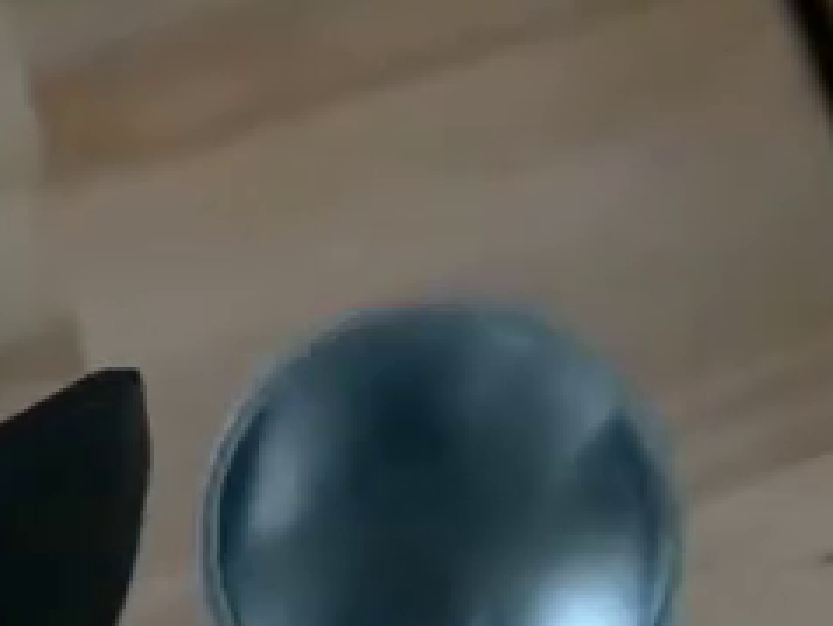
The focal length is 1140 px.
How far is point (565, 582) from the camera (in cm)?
15.8
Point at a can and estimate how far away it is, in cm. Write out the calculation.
Location: (435, 519)
Edges: (211, 613), (661, 470)
Apparent span = sqrt((661 - 211)**2 + (613 - 470)**2) = 472 px
Real span ~ 6.7 cm
Distance from the camera = focal length * real span / apparent span = 1140 * 6.7 / 472 = 16.2 cm
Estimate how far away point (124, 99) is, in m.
0.261
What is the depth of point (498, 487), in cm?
15.9
